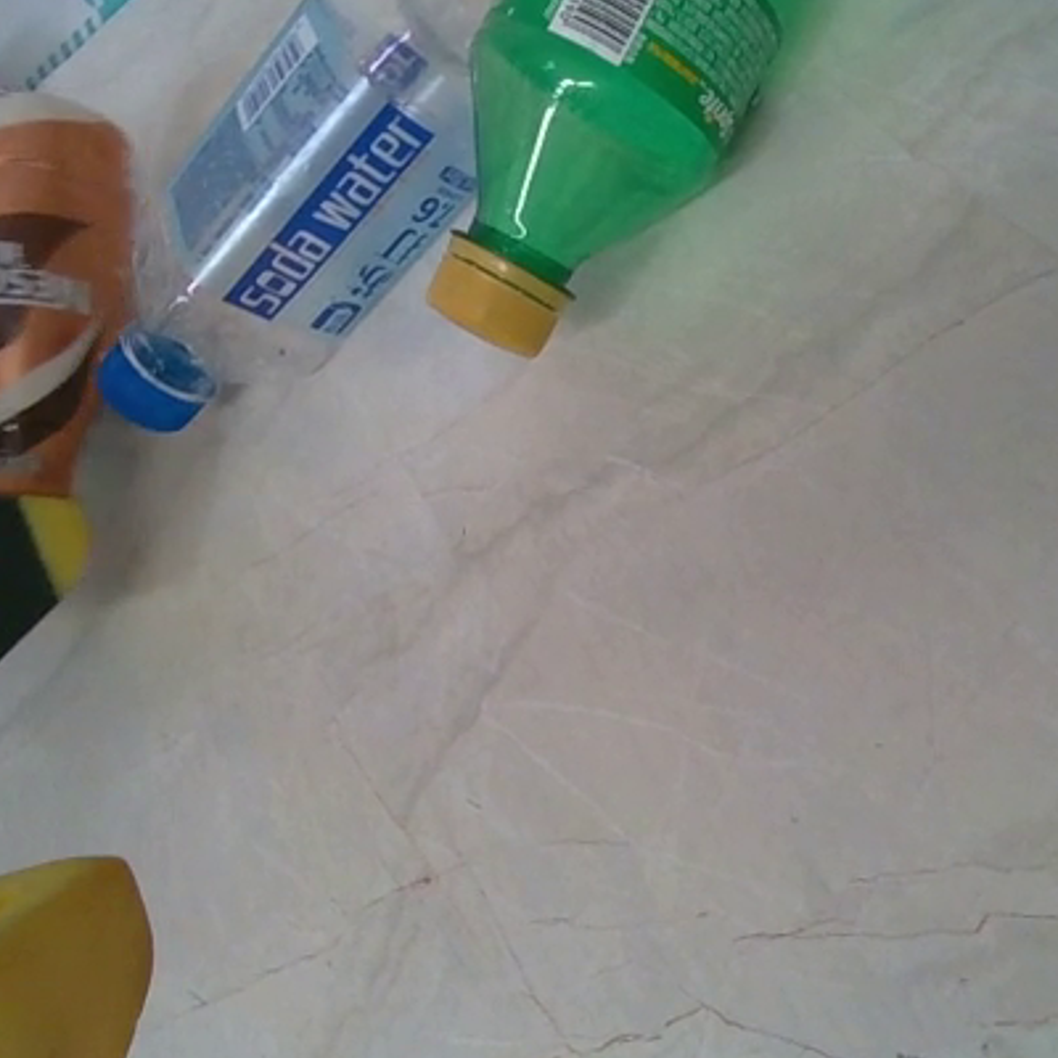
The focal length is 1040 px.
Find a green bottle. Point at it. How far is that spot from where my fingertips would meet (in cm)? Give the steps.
Where the fingertips would meet: pixel (657, 911), depth ≈ 9.3 cm
Green bottle: pixel (628, 46), depth ≈ 21.0 cm
Forward = object depth - fingertip depth = 21.0 - 9.3 = 11.7 cm
Right of the fingertips ≈ -0.4 cm
Down from the fingertips ≈ -13.1 cm
Distance = √(forward² + right² + down²) = √(11.7² + (-0.4)² + (-13.1)²) = 17.6 cm
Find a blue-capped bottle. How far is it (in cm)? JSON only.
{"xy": [331, 170], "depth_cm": 27.1}
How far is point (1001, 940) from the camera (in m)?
0.178
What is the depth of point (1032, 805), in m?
0.180
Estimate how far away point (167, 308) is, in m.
0.292
